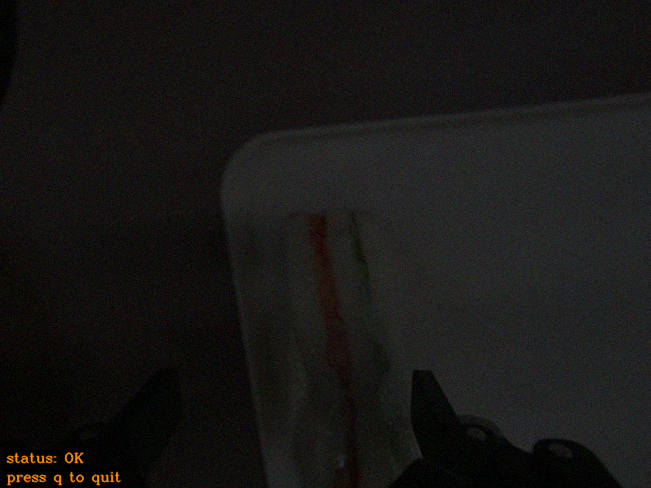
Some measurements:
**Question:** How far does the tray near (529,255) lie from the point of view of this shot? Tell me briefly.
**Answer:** About 8.5 in from the camera.

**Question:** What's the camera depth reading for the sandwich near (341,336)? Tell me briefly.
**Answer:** It's 6.9 in away.

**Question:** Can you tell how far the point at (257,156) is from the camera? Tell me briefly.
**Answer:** About 8.3 in.

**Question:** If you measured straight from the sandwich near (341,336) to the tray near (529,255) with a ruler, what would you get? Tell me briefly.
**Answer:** They're about 4.6 in apart.

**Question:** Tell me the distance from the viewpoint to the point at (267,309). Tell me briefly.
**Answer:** Around 9.1 in.

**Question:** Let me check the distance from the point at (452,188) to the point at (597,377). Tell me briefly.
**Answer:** About 5.6 in.

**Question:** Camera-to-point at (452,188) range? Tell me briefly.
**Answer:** Around 8.3 in.

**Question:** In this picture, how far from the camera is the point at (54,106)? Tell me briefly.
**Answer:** Around 8.5 in.

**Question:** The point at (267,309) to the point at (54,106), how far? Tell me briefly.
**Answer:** Estimated: 6.4 in.

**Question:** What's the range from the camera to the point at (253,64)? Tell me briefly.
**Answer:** 8.0 in, roughly.

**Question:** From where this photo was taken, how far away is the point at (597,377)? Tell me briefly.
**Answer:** Around 9.0 in.

